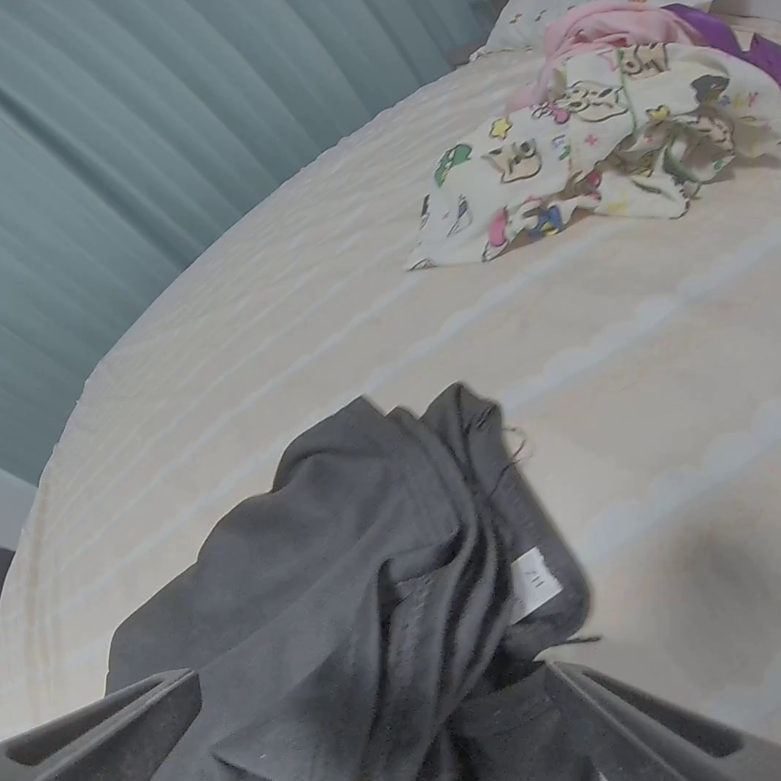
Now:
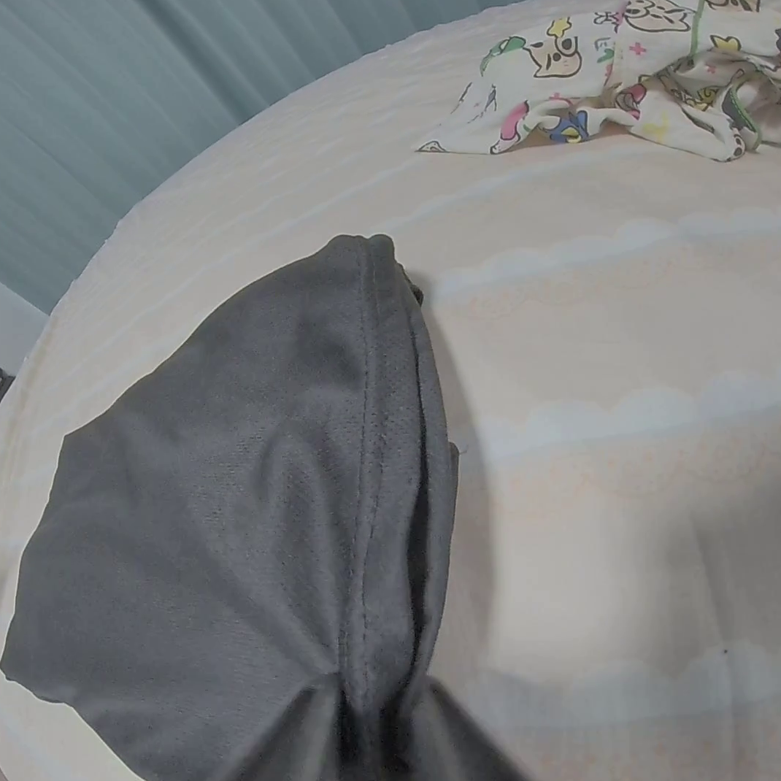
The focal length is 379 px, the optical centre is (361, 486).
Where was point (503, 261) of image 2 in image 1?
[556, 363]
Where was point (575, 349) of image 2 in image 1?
[654, 425]
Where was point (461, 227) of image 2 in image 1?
[499, 338]
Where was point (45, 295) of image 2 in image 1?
[24, 464]
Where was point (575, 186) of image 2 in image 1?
[578, 278]
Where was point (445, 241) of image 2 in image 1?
[492, 354]
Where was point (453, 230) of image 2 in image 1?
[493, 342]
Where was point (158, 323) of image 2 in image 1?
[191, 479]
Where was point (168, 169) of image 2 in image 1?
[122, 323]
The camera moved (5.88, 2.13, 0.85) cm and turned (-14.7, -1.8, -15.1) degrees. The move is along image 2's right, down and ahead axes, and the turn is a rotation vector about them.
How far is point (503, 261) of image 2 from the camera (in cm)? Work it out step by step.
Match in image 1: (556, 363)
Lens distortion: too large to triangulate
Estimated depth ≈ 13.9 cm
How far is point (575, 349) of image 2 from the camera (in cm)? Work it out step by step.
Match in image 1: (654, 425)
Lens distortion: too large to triangulate
Estimated depth ≈ 11.1 cm
